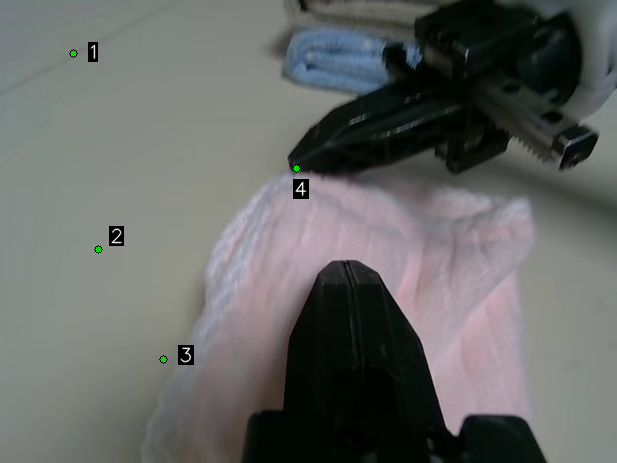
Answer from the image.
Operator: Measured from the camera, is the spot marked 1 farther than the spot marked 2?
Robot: yes
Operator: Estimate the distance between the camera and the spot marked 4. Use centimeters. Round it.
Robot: 17 centimetres
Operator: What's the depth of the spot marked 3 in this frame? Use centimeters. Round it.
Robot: 17 centimetres
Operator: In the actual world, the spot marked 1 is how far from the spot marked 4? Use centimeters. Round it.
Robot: 31 centimetres
